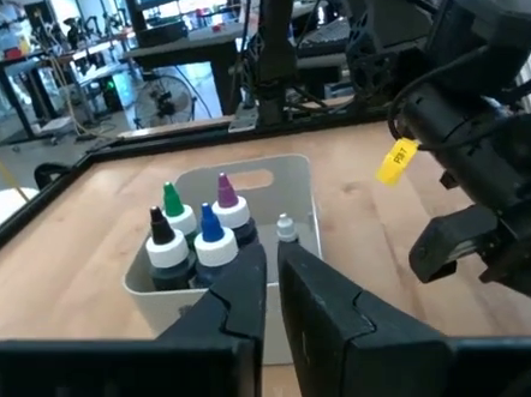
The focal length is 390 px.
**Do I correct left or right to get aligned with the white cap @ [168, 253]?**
left

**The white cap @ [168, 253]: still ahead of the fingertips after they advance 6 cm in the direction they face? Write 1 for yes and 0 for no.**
1

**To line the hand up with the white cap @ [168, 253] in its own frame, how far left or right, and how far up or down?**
5.3 cm to the left, then 7.8 cm down

